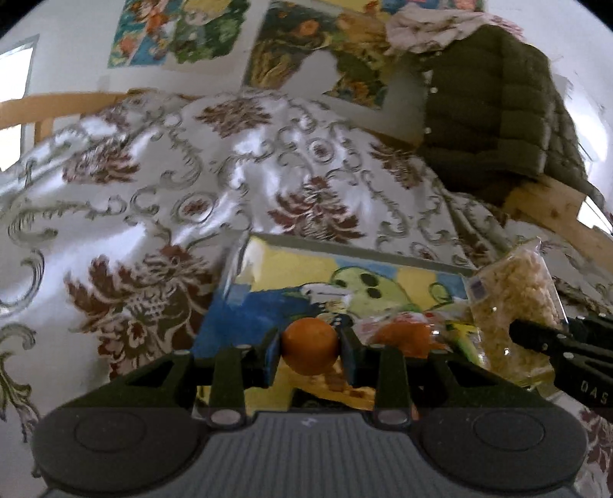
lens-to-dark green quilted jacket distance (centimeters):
58.8
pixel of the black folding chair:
Not in the image.
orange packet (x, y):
x=402, y=337
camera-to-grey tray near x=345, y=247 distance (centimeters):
37.4
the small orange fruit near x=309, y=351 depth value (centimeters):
13.9
